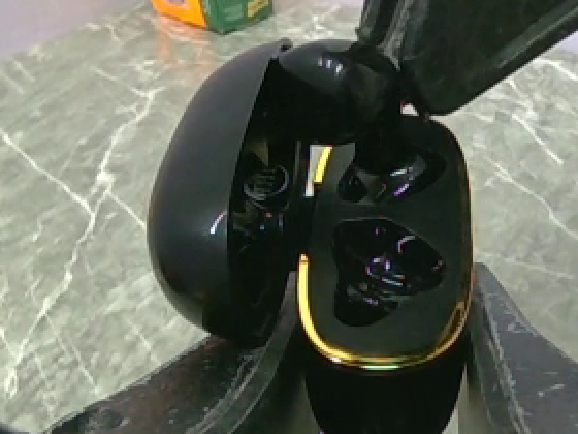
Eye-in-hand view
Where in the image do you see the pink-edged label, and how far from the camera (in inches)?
The camera can't see the pink-edged label from here.
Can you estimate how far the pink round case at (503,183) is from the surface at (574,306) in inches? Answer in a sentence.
I can't find the pink round case in this picture.
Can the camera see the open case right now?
Yep.
